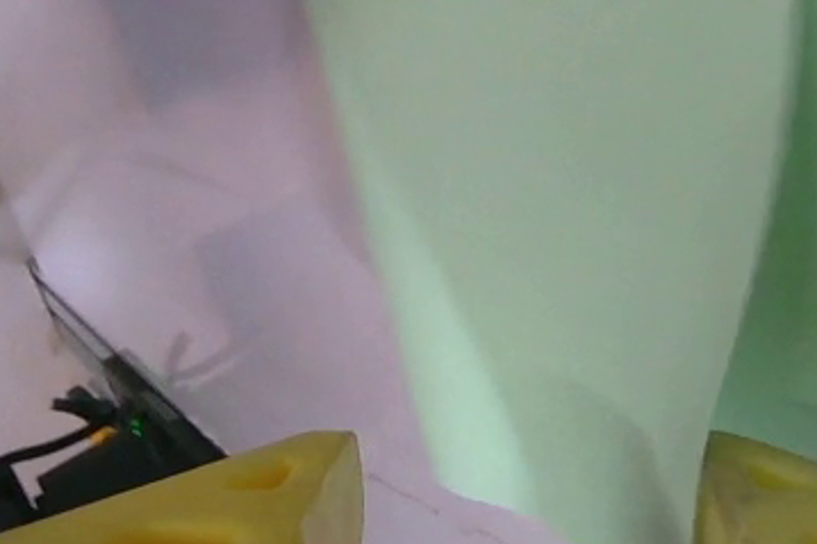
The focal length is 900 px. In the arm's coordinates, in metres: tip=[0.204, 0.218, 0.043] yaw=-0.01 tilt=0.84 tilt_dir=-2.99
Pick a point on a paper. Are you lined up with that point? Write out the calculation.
Paper: pixel (558, 17)
Going straight down, the gripper lands at: (715, 324)
Error right in the picture ≈ -0.028 m
Error up in the picture ≈ 0.033 m
Picture right, in the arm's axes = (cos(yaw), sin(yaw)) = (cos(-0.01), sin(-0.01)) = (1.000, -0.010)
Picture up, in the arm's axes = (-sin(yaw), cos(yaw)) = (0.010, 1.000)
Move = error right · picture right + error up · picture up = -0.028 · (1.000, -0.010) + 0.033 · (0.010, 1.000) = (-0.028, 0.033) m
Goal = tip + move = (0.204, 0.218) + (-0.028, 0.033) = (0.176, 0.251) m
Length of the move = √((-0.028)² + 0.033²) = 0.043 m
Lined up (within 0.02 m)? 0.043 ≥ 0.02, so no
